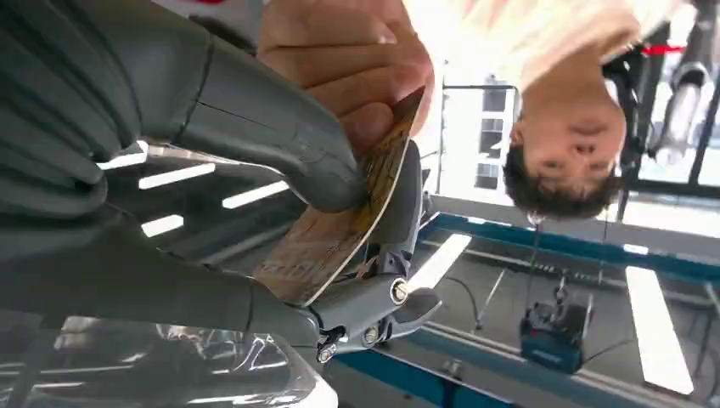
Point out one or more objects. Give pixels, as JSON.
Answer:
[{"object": "card", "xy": [340, 230]}]

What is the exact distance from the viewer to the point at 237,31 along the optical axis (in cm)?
91.5
